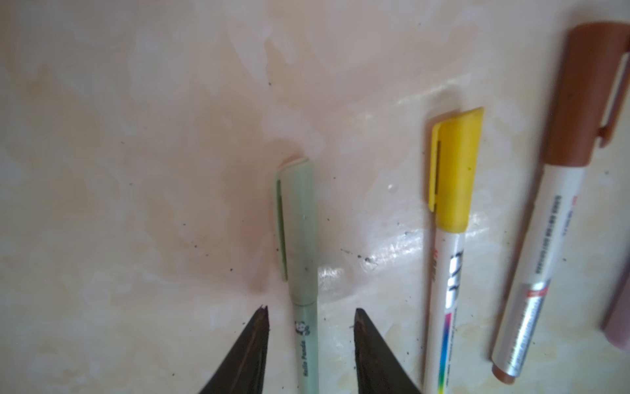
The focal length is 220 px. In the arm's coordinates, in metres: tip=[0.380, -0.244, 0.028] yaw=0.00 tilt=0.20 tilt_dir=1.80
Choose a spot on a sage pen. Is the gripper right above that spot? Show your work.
Sage pen: pixel (304, 273)
Where the gripper would land: (308, 314)
Gap right in the image ≈ -0.001 m
Gap up in the image ≈ 0.020 m
Image right, in the arm's axes = (cos(yaw), sin(yaw)) = (cos(0.00), sin(0.00)) = (1.000, 0.000)
Image up, in the arm's axes = (-sin(yaw), cos(yaw)) = (0.000, 1.000)
Move = gap right * image right + gap up * image up = -0.001 * (1.000, 0.000) + 0.020 * (0.000, 1.000) = (-0.001, 0.020) m
Target = tip + move = (0.380, -0.244) + (-0.001, 0.020) = (0.379, -0.224) m
Distance to move = sqrt((-0.001)^2 + 0.020^2) = 0.02002 m
Lined up (within 0.02 m)? 0.02002 >= 0.02, so no
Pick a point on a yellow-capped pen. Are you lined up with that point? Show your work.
Yellow-capped pen: pixel (450, 252)
Where the gripper would land: (308, 314)
Gap right in the image ≈ 0.058 m
Gap up in the image ≈ 0.028 m
Image right, in the arm's axes = (cos(yaw), sin(yaw)) = (cos(0.00), sin(0.00)) = (1.000, 0.000)
Image up, in the arm's axes = (-sin(yaw), cos(yaw)) = (0.000, 1.000)
Move = gap right * image right + gap up * image up = 0.058 * (1.000, 0.000) + 0.028 * (0.000, 1.000) = (0.058, 0.028) m
Target = tip + move = (0.380, -0.244) + (0.058, 0.028) = (0.438, -0.216) m
Distance to move = sqrt(0.058^2 + 0.028^2) = 0.064 m
Lined up (within 0.02 m)? 0.064 >= 0.02, so no
